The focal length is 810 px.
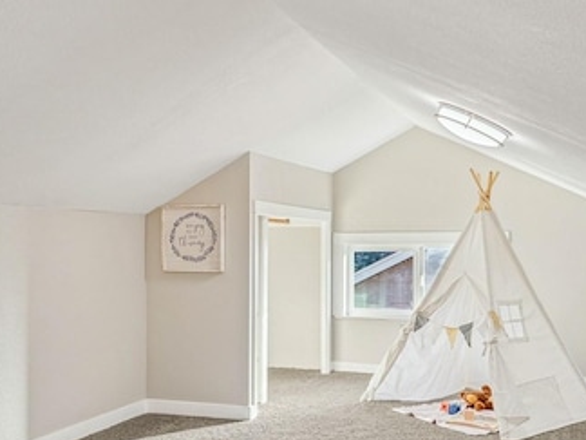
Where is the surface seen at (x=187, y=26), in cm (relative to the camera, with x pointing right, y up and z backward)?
(-45, 81, -341)

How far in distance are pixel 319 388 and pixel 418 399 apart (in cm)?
82

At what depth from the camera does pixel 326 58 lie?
4.73 m

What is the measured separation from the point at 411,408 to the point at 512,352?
1.02 m

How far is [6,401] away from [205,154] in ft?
6.35

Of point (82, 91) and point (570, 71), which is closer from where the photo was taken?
point (570, 71)

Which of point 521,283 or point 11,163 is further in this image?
point 521,283

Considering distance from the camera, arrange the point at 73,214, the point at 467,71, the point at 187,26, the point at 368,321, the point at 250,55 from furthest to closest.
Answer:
the point at 368,321, the point at 73,214, the point at 250,55, the point at 187,26, the point at 467,71

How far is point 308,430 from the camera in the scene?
5148 millimetres

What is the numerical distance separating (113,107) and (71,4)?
40.0 inches

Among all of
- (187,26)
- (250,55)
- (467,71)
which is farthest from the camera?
(250,55)

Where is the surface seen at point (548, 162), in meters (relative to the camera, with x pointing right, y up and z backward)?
(1.39, 0.31, -4.69)

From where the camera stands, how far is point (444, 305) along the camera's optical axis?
5804 millimetres

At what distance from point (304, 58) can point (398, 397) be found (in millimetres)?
2916

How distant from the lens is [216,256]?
546cm

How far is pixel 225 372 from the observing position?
215 inches

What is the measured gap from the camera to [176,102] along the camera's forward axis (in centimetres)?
411

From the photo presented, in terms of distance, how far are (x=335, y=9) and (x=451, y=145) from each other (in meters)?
4.78

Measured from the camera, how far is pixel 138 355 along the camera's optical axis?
5.52 meters

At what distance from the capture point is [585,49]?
1.71 meters

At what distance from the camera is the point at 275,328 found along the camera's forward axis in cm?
769

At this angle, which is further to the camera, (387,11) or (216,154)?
(216,154)

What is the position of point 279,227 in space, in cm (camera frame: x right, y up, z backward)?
(-14, -7, -765)
